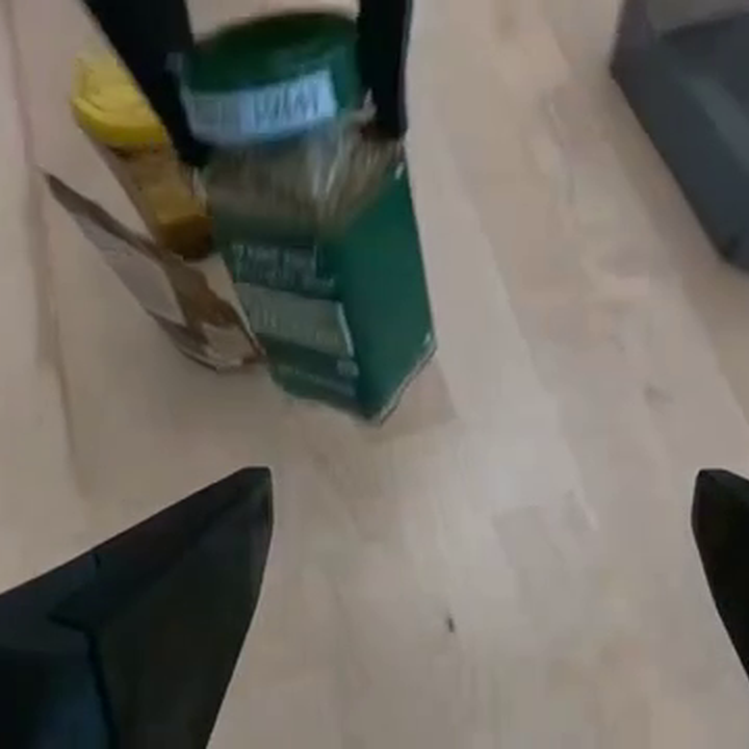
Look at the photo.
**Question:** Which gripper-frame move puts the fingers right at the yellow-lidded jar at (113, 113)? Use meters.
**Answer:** 0.135 metres left, 0.061 metres up and 0.196 metres forward to get there.

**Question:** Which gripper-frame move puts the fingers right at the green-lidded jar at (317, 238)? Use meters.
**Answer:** 0.036 metres left, 0.030 metres up and 0.070 metres forward to get there.

